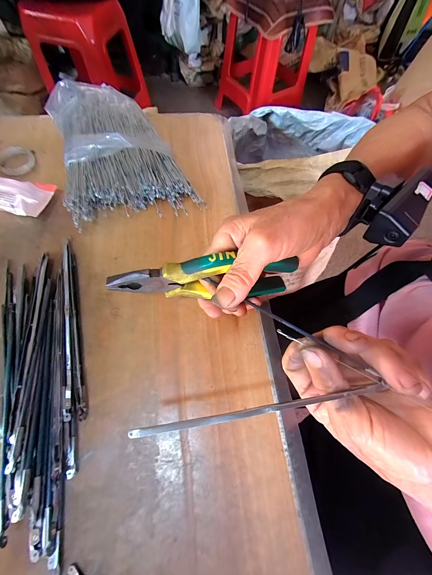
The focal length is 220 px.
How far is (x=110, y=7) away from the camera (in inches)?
33.58

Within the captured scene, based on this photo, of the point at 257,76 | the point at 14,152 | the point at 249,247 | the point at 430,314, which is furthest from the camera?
the point at 257,76

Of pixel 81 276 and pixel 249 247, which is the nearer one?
pixel 249 247

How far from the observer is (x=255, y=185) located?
1.388 ft

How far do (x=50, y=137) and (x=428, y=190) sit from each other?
0.47m

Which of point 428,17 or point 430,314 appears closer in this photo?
point 430,314

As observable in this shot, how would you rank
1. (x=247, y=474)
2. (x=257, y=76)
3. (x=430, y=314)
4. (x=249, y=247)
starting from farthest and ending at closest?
(x=257, y=76), (x=430, y=314), (x=247, y=474), (x=249, y=247)

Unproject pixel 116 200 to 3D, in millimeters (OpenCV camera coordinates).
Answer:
(-125, -109, 282)

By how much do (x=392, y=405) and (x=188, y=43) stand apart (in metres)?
1.88

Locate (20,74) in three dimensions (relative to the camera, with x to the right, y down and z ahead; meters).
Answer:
(-0.961, -1.051, 1.107)

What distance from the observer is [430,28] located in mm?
1469

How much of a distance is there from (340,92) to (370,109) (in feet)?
1.59

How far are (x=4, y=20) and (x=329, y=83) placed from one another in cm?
189.5

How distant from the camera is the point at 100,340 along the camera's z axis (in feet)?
0.73

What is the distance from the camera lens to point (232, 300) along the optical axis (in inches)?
6.79

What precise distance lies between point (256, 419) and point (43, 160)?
16.94 inches

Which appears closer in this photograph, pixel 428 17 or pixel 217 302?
pixel 217 302

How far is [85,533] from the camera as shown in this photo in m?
0.17

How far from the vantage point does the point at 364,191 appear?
19.6 cm

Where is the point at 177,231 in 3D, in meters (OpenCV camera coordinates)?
(-0.047, -0.070, 0.278)

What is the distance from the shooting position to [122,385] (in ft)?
0.68

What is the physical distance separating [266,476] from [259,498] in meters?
0.02

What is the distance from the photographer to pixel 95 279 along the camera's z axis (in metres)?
0.25
